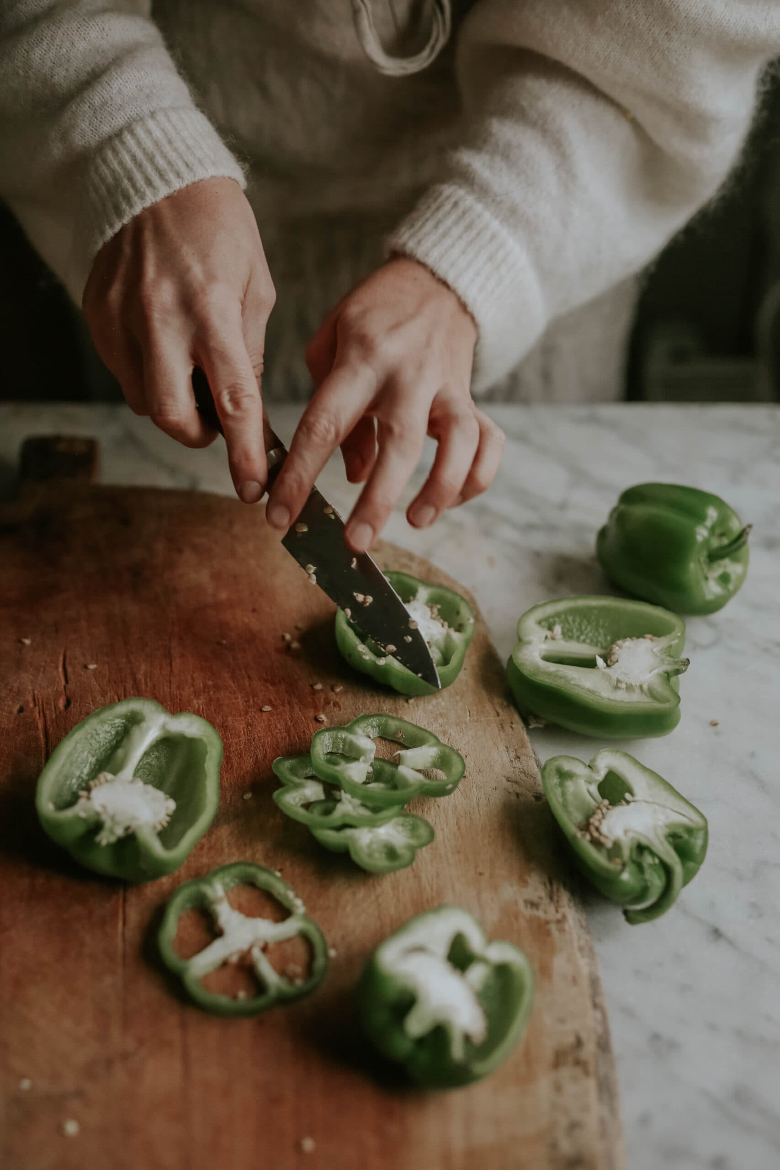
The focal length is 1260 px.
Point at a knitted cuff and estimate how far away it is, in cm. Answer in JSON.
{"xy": [477, 275], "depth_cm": 59.4}
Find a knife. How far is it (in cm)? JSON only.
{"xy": [339, 561], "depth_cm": 54.0}
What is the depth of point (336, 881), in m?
0.48
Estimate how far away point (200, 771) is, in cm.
49.6
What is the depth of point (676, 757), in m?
0.55
